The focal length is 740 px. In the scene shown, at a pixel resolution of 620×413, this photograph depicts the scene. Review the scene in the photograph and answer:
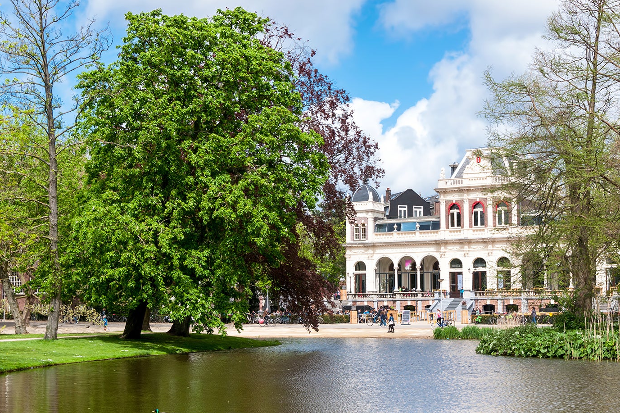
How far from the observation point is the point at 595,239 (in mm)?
24903

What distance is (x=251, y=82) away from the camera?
1018 inches

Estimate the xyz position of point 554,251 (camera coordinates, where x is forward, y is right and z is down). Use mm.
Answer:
(26912, 8895, 1652)

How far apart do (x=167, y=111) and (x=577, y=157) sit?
43.6ft

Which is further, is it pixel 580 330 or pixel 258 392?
pixel 580 330

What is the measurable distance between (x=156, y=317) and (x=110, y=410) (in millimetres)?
47268

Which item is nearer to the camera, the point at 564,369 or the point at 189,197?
the point at 564,369

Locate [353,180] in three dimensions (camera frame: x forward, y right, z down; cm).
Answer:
(3224, 188, -113)

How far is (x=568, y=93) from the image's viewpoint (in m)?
25.7

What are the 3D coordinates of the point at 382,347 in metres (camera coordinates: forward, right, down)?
(30.91, 3.01, 5.87)

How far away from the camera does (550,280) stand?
2858cm

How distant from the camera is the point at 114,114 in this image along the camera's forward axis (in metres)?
25.4

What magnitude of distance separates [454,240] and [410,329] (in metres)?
31.6

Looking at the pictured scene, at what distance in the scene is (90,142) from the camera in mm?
25318

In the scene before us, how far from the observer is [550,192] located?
27.4m

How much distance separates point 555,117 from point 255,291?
591 inches

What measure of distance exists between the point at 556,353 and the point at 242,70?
1413 cm

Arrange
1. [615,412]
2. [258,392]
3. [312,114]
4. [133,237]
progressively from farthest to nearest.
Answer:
[312,114]
[133,237]
[258,392]
[615,412]

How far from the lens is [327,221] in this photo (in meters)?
32.2

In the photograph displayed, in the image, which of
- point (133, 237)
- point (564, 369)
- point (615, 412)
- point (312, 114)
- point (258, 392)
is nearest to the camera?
point (615, 412)

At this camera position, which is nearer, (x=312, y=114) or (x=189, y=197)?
(x=189, y=197)

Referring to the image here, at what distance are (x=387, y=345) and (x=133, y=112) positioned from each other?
1474 cm

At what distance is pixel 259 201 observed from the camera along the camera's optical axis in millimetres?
25291
